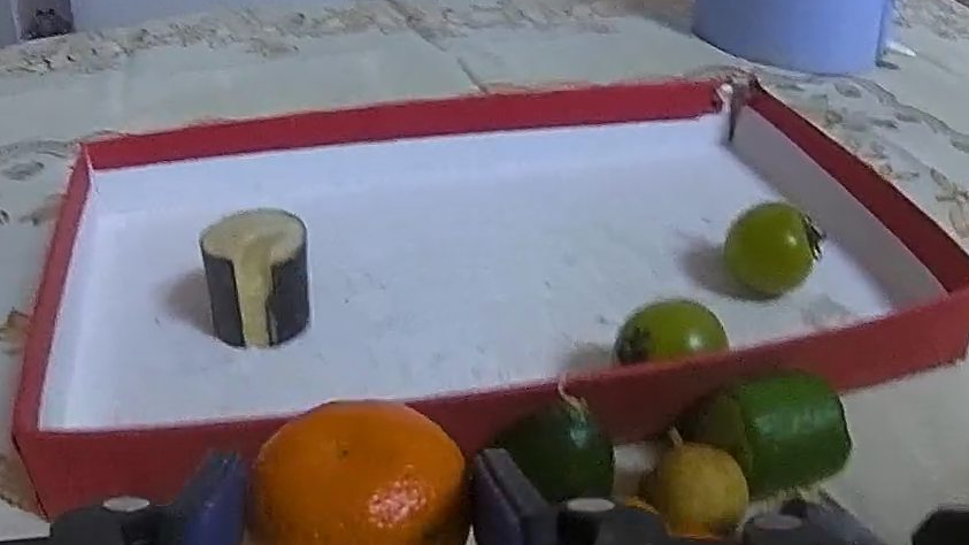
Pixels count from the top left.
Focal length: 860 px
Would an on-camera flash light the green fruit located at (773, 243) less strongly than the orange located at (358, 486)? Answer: yes
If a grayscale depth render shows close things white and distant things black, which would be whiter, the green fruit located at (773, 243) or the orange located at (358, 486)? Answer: the orange
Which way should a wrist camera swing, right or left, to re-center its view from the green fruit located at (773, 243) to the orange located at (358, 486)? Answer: left
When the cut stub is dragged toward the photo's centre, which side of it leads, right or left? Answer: right
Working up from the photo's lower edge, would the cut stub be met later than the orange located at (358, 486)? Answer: yes
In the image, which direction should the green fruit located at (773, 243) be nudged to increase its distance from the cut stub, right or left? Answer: right
